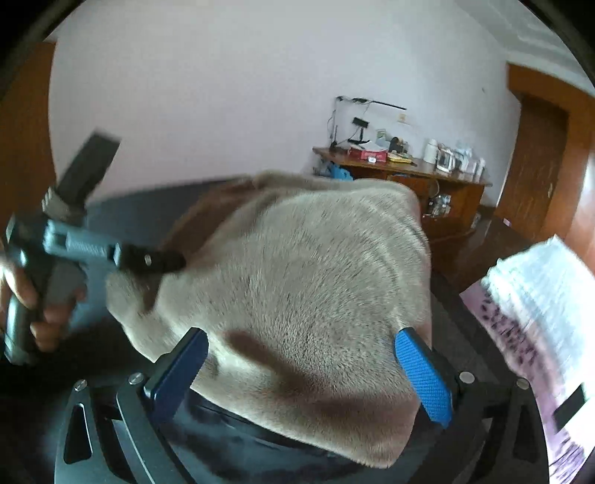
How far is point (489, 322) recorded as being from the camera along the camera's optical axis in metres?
0.49

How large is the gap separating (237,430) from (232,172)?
60.70 inches

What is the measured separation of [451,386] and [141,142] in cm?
159.8

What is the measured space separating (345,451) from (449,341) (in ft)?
0.57

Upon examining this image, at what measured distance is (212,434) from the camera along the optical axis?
124 mm

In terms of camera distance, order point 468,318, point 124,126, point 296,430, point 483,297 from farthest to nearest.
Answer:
point 124,126 > point 483,297 > point 468,318 > point 296,430

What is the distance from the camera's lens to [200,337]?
3.81 inches

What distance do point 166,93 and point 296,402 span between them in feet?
5.09

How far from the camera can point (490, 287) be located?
562mm

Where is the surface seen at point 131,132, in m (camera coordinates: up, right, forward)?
(0.769, -1.014, 0.949)

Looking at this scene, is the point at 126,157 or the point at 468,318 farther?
the point at 126,157

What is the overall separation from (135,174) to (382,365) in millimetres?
1596

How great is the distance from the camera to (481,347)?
186 mm

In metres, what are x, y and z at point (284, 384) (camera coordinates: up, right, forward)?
(-0.067, -0.008, 0.110)

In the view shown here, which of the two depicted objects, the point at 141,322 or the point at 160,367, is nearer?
the point at 160,367

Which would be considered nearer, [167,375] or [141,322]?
[167,375]

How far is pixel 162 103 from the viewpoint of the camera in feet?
3.12

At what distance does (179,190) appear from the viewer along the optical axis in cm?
46.7

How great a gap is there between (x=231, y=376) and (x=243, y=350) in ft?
0.06

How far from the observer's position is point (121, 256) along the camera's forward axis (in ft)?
0.38

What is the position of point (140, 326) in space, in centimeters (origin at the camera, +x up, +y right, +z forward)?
(-4.5, -10.9, 12.5)

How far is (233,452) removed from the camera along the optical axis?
11.5 cm

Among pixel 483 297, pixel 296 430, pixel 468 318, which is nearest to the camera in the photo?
pixel 296 430
